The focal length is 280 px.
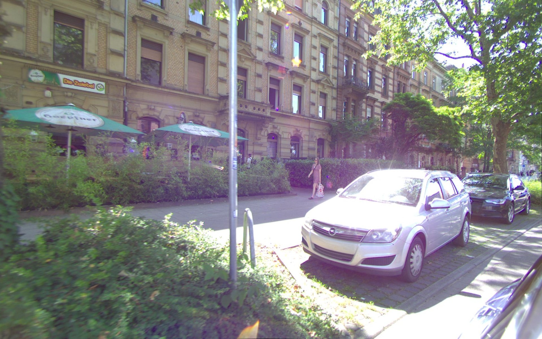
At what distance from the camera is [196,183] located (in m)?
9.52

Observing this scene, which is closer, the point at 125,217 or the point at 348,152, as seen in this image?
the point at 125,217

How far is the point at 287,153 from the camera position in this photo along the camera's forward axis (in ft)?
68.1

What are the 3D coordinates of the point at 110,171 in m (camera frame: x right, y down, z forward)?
(-4.42, 0.15, 7.89)

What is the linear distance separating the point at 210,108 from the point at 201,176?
303 inches

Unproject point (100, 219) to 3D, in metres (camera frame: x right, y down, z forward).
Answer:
(-3.94, 1.22, 6.63)

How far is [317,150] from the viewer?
75.5ft

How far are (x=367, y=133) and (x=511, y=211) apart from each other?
13.5m

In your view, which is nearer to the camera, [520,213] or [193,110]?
[520,213]

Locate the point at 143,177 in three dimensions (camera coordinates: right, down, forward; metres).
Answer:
(-3.74, 0.33, 8.47)

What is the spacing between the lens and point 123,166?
806cm

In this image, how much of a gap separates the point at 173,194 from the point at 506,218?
400 inches

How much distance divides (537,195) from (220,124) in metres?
15.7

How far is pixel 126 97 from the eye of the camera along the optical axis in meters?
13.5

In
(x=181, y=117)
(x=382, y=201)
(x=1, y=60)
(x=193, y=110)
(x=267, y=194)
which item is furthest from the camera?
(x=193, y=110)

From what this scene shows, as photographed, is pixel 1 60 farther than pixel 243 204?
No

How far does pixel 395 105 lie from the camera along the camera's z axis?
2081cm

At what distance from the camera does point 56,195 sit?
23.0 ft

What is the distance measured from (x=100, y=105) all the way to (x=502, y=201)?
15.5 meters

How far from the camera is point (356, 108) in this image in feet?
87.1

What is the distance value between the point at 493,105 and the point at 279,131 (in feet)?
39.8

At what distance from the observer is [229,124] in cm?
1735

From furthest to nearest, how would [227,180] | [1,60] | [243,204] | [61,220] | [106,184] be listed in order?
[227,180]
[243,204]
[106,184]
[61,220]
[1,60]
